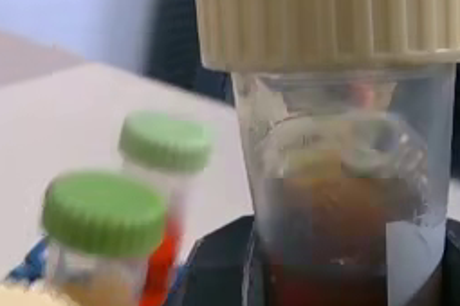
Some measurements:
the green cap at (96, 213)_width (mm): 34
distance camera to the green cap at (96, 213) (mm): 198
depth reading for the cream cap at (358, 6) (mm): 71
